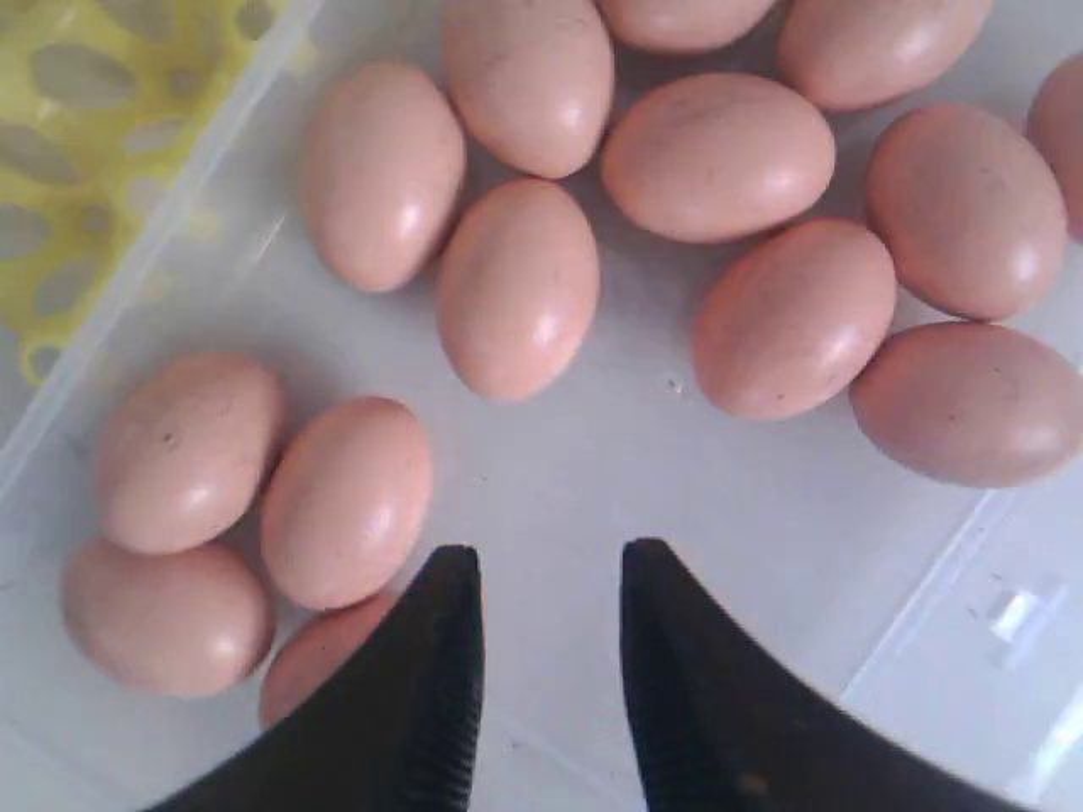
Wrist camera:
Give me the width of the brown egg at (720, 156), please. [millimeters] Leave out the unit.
55
